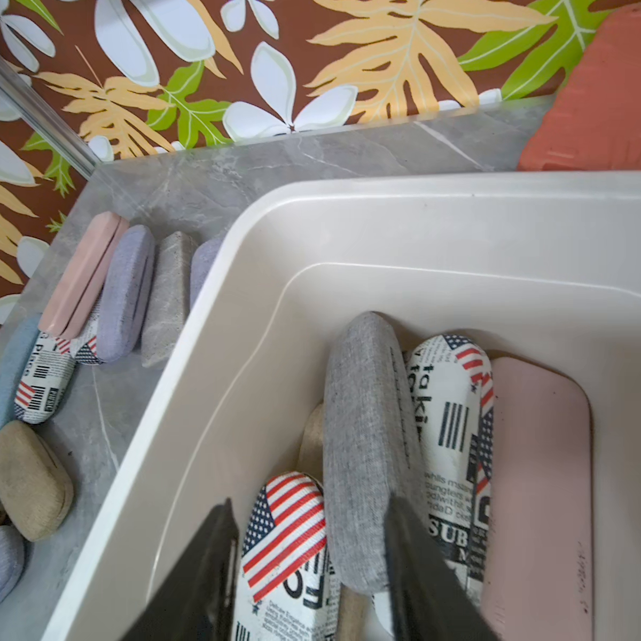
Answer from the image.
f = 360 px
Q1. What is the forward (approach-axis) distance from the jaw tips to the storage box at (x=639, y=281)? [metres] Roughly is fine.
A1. 0.08 metres

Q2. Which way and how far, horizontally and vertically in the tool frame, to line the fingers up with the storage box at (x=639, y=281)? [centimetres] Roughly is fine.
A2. Right 15 centimetres / up 3 centimetres

